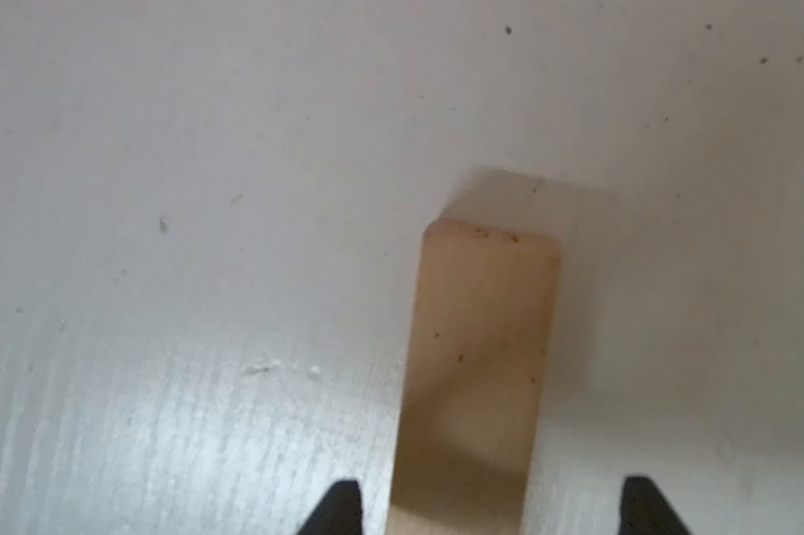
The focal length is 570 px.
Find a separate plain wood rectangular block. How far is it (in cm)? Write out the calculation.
Pixel: (490, 275)
Edge pixels: (398, 432), (531, 452)
Size in pixels = sqrt((531 - 398)^2 + (452 - 432)^2) = 134 px
Actual size ≈ 2.4 cm
Depth = focal length * actual size / size in pixels = 570 * 2.4 / 134 = 10.2 cm
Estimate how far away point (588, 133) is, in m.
0.118
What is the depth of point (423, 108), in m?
0.117
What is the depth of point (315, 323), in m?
0.122
